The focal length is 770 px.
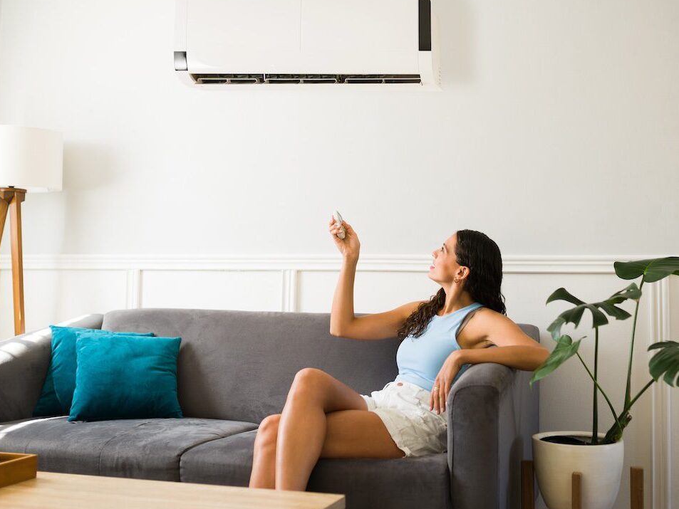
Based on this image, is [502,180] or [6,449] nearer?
[6,449]

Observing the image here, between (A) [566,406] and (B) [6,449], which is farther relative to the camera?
(A) [566,406]

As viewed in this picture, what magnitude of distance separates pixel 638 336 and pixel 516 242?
1.83 feet

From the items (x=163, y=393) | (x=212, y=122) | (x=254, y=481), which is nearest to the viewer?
(x=254, y=481)

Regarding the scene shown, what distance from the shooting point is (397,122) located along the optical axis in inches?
123

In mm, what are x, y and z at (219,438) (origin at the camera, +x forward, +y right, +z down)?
(2327, -361, 553)

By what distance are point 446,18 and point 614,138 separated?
821mm

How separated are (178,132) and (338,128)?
0.71 metres

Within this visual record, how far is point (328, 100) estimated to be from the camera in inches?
126

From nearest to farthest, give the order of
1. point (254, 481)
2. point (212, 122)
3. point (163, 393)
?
point (254, 481), point (163, 393), point (212, 122)

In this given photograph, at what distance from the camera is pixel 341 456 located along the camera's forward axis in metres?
2.05

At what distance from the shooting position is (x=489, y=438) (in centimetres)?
191

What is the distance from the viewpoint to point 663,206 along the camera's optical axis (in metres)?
2.84

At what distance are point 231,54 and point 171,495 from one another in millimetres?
2003

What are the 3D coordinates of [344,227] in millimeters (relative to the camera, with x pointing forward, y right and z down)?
(2635, 17, -92)

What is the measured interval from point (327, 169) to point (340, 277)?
0.71m

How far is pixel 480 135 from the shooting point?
3044 millimetres

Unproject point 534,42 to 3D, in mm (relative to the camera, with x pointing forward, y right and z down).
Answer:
(3013, 765, -832)

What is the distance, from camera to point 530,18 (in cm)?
303

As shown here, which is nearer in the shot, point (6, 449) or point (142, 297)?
point (6, 449)

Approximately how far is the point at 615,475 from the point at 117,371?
1.61m

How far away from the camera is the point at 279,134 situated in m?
3.24

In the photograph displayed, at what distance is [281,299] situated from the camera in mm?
3189
